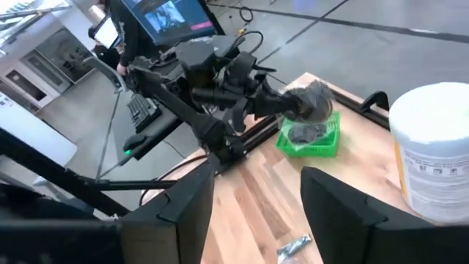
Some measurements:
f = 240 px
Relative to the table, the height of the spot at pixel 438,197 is 97 mm.
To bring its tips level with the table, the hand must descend 427 mm.
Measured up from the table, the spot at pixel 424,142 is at 215 mm.
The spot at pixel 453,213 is 50 mm above the table.
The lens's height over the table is 511 mm.
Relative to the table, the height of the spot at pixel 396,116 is 216 mm.
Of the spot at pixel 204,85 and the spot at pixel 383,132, the spot at pixel 383,132 is lower.
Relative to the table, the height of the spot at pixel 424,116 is 218 mm.
